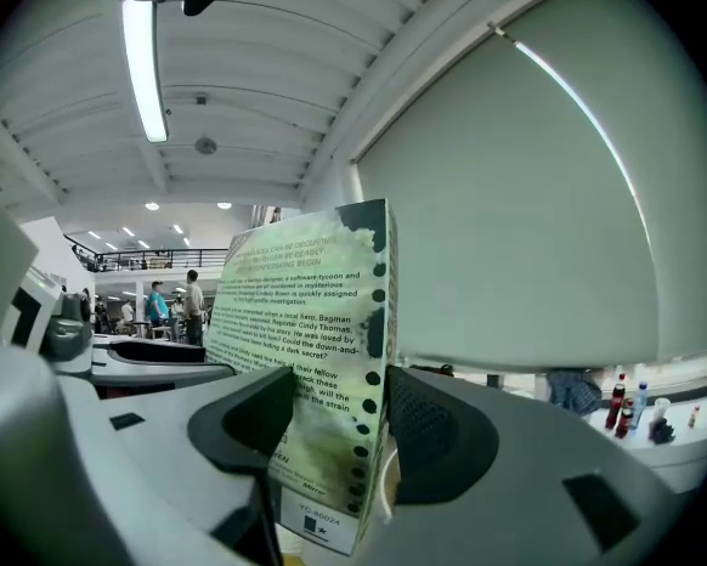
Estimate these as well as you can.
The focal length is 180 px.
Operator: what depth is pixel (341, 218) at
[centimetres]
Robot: 11.5 centimetres
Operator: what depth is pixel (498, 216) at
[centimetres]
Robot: 79.8 centimetres
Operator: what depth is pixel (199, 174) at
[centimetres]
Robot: 162.6 centimetres
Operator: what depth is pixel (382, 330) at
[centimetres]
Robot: 9.5 centimetres
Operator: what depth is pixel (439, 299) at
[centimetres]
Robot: 115.1 centimetres
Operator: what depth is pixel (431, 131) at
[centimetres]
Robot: 100.7 centimetres
